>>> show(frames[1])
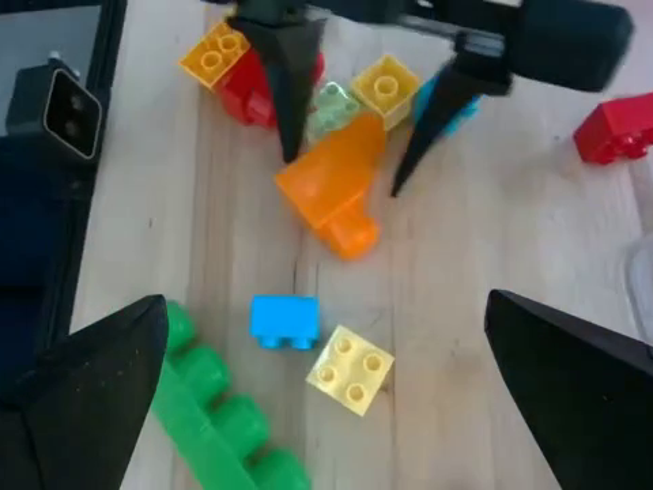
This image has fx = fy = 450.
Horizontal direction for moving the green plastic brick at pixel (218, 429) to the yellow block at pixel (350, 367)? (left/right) right
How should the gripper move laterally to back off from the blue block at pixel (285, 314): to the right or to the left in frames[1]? right
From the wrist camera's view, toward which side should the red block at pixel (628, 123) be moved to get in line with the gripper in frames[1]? left
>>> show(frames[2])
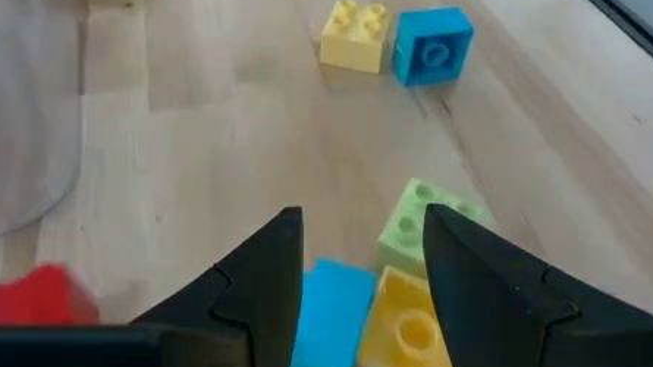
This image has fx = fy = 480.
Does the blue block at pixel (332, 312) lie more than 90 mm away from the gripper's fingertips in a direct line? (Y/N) N.
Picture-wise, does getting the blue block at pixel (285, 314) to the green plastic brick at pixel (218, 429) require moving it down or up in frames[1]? down
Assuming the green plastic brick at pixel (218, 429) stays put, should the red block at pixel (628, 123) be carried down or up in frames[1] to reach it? down
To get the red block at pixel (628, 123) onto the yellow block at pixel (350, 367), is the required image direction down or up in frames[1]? down
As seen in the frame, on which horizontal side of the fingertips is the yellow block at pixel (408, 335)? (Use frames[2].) right
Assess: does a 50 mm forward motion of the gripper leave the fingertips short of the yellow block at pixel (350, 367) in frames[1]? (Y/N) Y.
